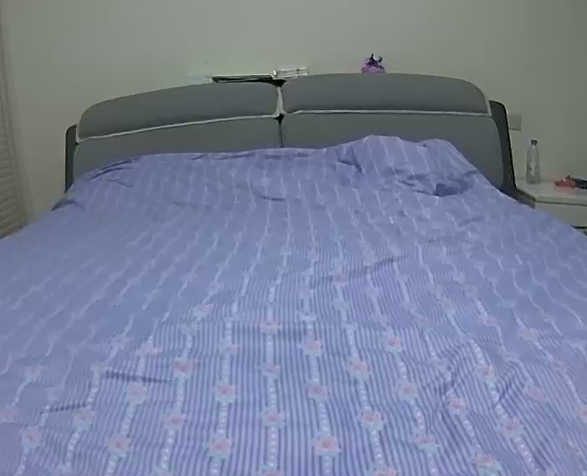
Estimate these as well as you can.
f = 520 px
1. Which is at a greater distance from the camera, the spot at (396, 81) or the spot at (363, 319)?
From the camera's viewpoint, the farther of the spot at (396, 81) and the spot at (363, 319) is the spot at (396, 81).
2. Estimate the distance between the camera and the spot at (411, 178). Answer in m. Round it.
Along the camera's viewing axis, the spot at (411, 178) is 1.5 m out.
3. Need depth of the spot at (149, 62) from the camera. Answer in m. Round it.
The spot at (149, 62) sits 2.3 m from the camera.
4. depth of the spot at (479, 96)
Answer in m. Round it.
The distance between the lens and the spot at (479, 96) is 2.1 m.
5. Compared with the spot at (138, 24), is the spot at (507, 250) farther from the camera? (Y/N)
N
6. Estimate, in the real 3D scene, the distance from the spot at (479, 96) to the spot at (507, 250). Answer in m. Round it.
The estimated distance from the spot at (507, 250) to the spot at (479, 96) is 1.4 m.
